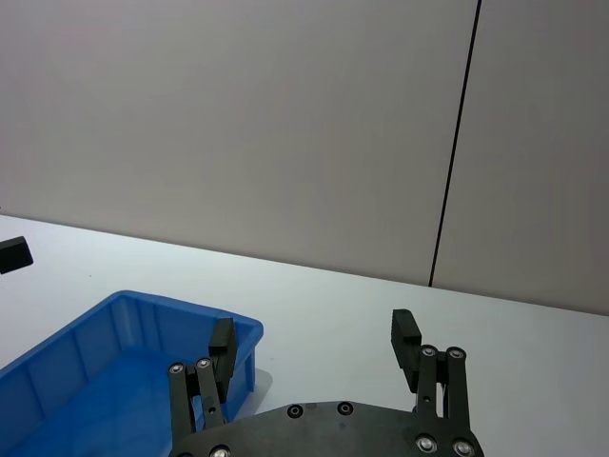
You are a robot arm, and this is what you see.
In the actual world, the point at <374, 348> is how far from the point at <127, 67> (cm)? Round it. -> roughly 55 cm
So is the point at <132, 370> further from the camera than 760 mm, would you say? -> nope
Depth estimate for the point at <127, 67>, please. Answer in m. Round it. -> roughly 0.58 m
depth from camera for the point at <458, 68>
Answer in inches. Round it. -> roughly 18 in
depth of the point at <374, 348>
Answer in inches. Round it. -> roughly 17 in
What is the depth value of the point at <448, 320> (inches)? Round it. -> roughly 19 in
